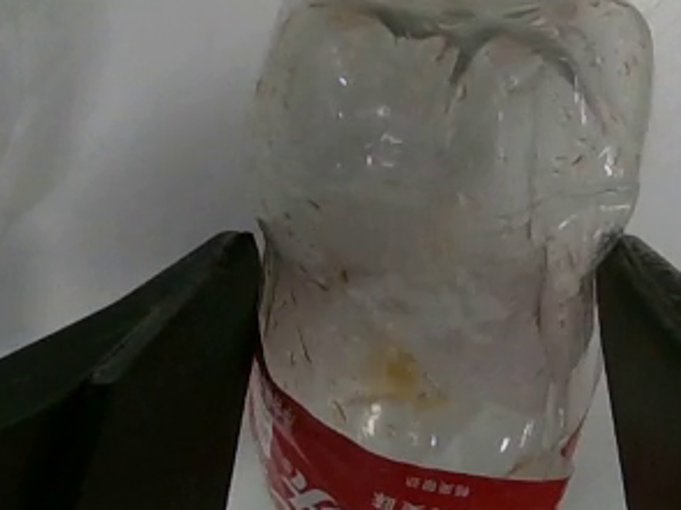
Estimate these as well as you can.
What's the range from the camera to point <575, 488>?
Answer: approx. 21.9 centimetres
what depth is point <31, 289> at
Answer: approx. 18.4 centimetres
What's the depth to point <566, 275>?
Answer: approx. 13.2 centimetres
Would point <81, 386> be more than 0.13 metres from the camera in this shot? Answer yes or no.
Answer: no
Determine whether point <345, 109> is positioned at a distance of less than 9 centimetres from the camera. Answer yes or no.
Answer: no
